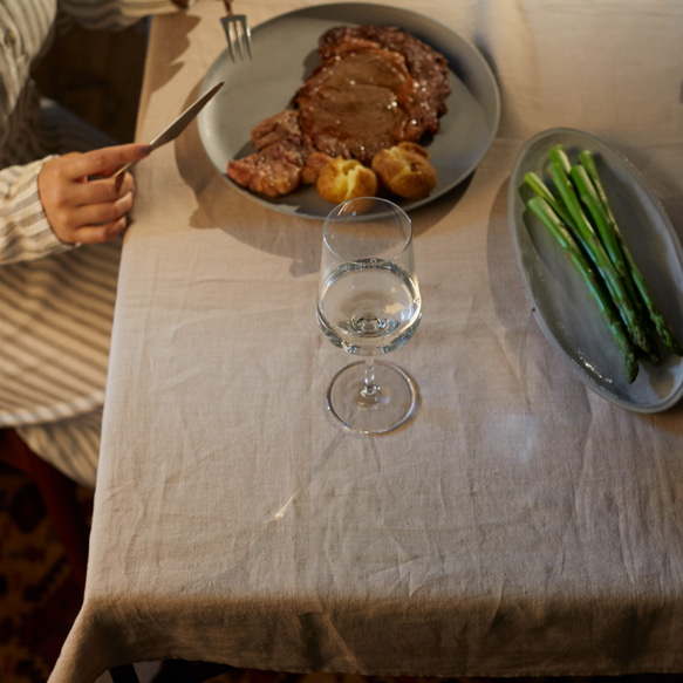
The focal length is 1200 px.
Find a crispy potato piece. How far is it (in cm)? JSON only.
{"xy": [405, 170], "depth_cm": 94.2}
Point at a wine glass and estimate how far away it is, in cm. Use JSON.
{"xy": [368, 309], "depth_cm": 84.8}
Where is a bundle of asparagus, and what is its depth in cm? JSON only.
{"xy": [601, 255], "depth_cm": 90.8}
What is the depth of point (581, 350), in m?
0.890
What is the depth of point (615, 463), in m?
0.839
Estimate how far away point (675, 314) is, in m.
0.889
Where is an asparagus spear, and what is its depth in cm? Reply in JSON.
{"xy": [599, 257], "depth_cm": 90.9}
